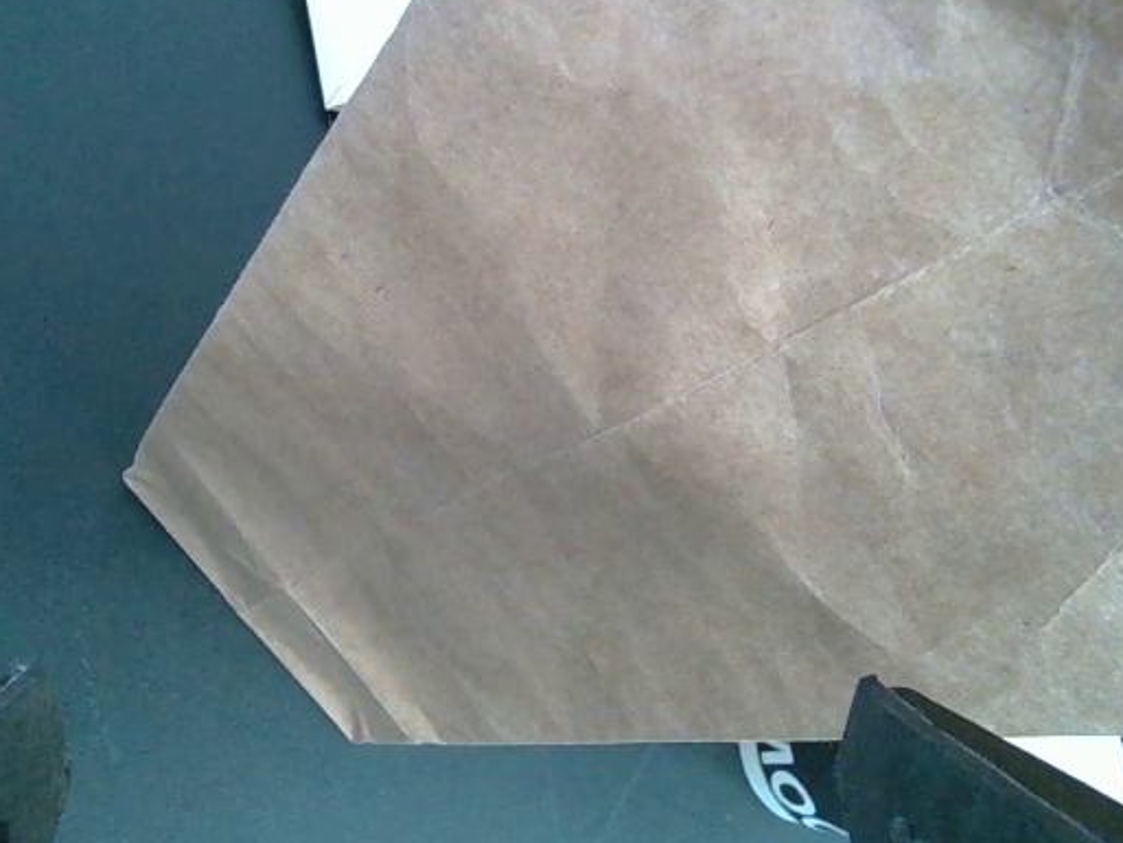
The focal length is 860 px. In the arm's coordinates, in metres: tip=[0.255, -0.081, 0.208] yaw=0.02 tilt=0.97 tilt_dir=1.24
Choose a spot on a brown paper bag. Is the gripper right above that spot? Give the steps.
Brown paper bag: at (668, 377)
Where the gripper would land: (161, 794)
Error right in the image ≈ 0.027 m
Error up in the image ≈ 0.046 m
Image right, in the arm's axes = (cos(yaw), sin(yaw)) = (cos(0.02), sin(0.02)) = (1.000, 0.020)
Image up, in the arm's axes = (-sin(yaw), cos(yaw)) = (-0.020, 1.000)
Move = error right · image right + error up · image up = 0.027 · (1.000, 0.020) + 0.046 · (-0.020, 1.000) = (0.026, 0.047) m
New position = tip + move = (0.255, -0.081) + (0.026, 0.047) = (0.281, -0.034) m
Length of the move = √(0.026² + 0.047²) = 0.054 m
Lined up (within 0.02 m)? 0.054 ≥ 0.02, so no
